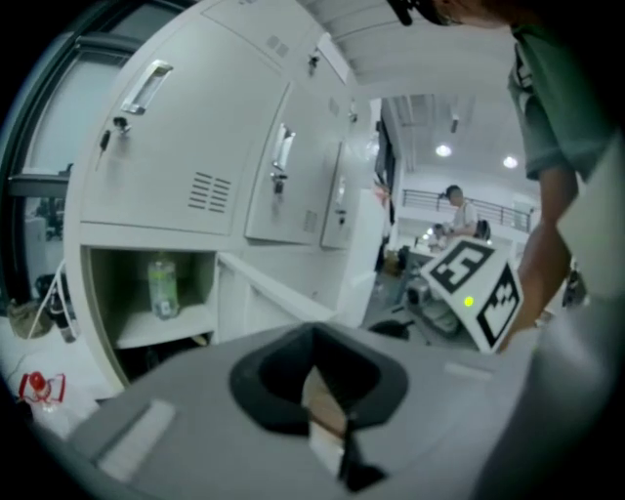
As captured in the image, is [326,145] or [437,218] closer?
[326,145]

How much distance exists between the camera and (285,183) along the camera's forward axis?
33.2cm

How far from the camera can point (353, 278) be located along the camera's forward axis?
2.659ft

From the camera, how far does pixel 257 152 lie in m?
0.264

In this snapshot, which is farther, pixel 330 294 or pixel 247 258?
pixel 330 294

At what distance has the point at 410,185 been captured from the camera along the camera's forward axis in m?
5.496

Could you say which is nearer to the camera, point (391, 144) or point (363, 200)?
point (363, 200)

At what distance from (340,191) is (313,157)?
178 millimetres

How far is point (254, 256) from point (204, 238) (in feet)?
0.380

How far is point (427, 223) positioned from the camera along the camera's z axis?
221.48 inches

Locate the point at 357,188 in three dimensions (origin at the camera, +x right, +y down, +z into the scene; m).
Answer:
(0.218, -0.306, 0.688)

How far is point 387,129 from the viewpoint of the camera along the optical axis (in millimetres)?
3584

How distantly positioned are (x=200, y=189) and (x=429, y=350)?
12.78 inches

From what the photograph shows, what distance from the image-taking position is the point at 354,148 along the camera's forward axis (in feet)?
1.913

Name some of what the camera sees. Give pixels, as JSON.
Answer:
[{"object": "bottle", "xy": [161, 284]}, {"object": "door", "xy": [270, 288]}]

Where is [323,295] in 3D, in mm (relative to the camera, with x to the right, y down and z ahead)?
(42, 200, 633)

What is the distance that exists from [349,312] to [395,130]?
5.425 m

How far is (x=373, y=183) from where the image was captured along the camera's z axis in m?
1.376
